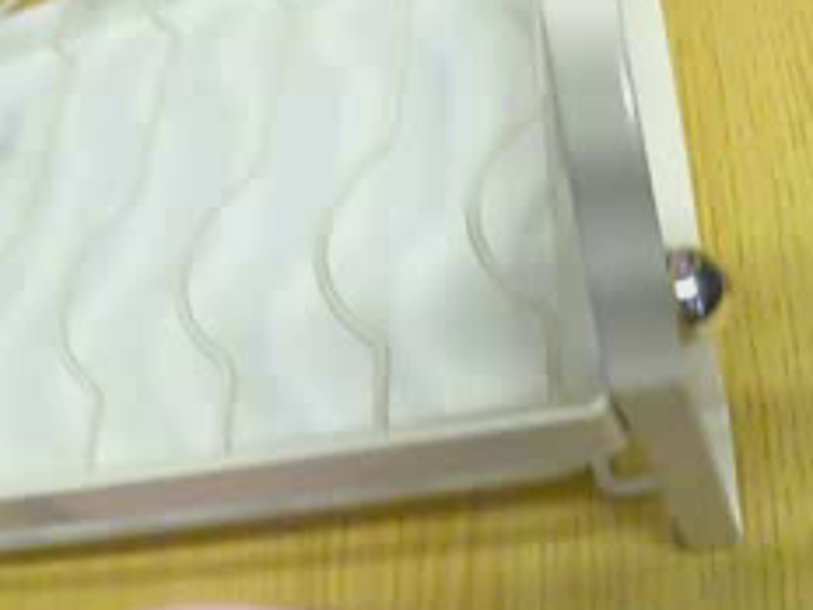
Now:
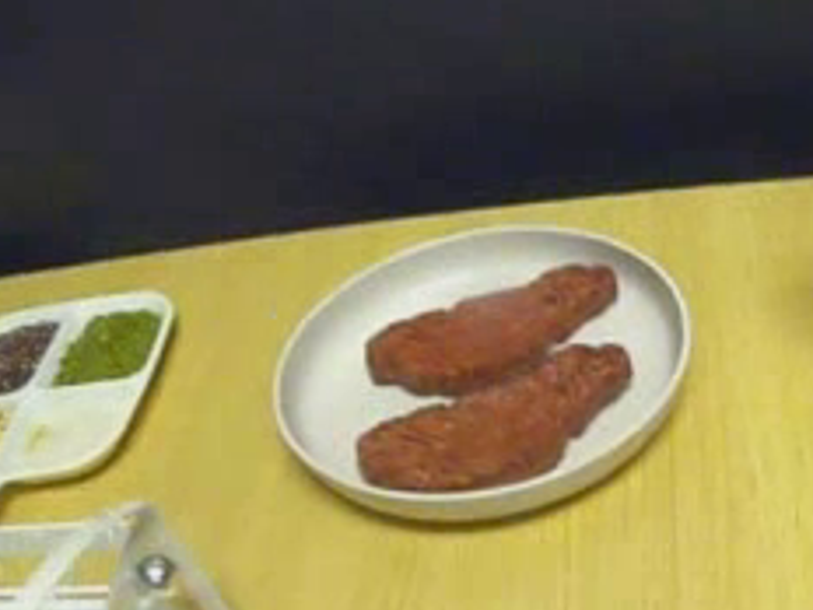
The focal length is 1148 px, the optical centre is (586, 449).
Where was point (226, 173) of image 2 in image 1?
out of view
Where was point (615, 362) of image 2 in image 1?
out of view
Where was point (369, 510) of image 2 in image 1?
out of view
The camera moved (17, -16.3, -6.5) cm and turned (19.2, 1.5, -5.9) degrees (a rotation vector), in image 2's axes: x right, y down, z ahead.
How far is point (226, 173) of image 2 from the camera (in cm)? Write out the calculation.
Match in image 1: out of view, so can't triangulate
Estimated depth ~ 72.7 cm
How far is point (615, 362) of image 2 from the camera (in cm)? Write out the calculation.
Match in image 1: out of view, so can't triangulate
Estimated depth ~ 52.5 cm
